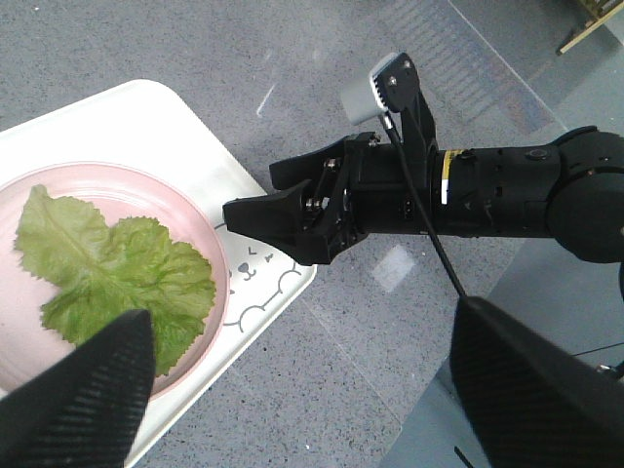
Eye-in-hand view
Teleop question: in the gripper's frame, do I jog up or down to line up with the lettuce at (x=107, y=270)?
It's down.
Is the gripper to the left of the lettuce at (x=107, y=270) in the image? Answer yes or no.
No.
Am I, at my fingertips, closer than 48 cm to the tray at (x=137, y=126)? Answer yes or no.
Yes.
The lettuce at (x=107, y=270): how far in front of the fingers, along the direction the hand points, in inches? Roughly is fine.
9 in more.
